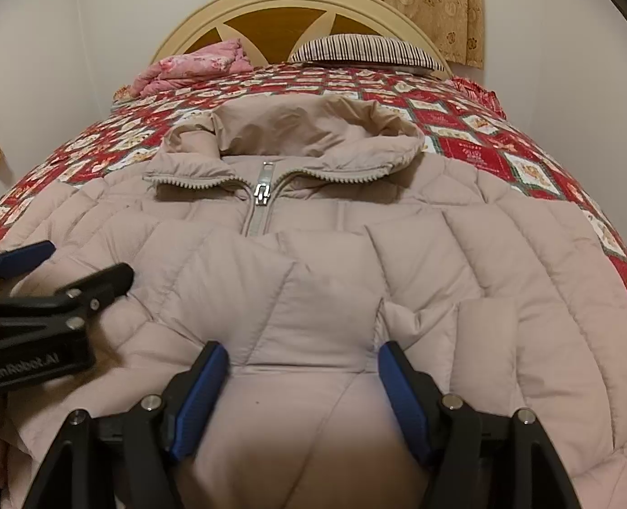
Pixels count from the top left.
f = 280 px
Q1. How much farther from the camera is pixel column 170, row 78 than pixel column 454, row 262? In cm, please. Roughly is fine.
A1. approx. 82cm

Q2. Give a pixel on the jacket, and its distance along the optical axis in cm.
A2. column 307, row 466, 7cm

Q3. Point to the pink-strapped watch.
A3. pink-strapped watch not found

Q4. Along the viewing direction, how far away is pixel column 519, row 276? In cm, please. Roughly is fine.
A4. approx. 11cm

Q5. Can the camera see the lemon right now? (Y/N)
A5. N

